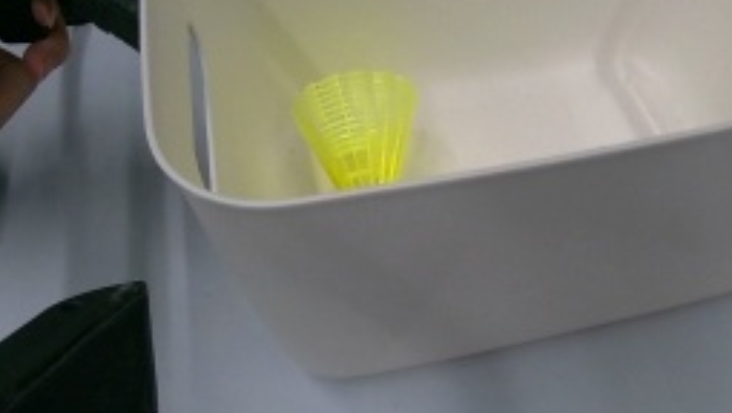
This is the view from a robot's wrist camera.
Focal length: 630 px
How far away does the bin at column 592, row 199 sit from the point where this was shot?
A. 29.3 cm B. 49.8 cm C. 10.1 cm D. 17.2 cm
D

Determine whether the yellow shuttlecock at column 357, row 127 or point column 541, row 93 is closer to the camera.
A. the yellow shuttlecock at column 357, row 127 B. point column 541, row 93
A

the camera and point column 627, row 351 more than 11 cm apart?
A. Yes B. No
A

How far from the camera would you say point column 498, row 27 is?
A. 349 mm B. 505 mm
A

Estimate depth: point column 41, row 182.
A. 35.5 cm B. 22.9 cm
A

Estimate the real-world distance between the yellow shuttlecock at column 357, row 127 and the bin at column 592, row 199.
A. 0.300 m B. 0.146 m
B

